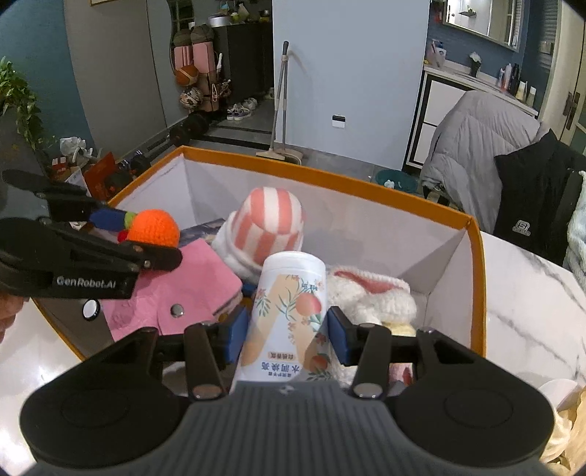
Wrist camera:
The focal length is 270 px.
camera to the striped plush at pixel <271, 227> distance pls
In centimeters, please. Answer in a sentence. The striped plush at pixel <271, 227> lies at roughly 18.6 centimeters from the camera.
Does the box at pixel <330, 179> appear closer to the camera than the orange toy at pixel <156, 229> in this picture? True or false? false
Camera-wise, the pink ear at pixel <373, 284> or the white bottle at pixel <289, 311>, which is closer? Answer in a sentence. Weighing the pink ear at pixel <373, 284> against the white bottle at pixel <289, 311> for camera distance, the nearer is the white bottle.
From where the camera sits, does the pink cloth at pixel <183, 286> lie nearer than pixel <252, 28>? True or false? true
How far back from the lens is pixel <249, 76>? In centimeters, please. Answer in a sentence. The range from the camera to pixel <249, 76> is 258.4 centimeters.
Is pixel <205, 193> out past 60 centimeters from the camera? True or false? false
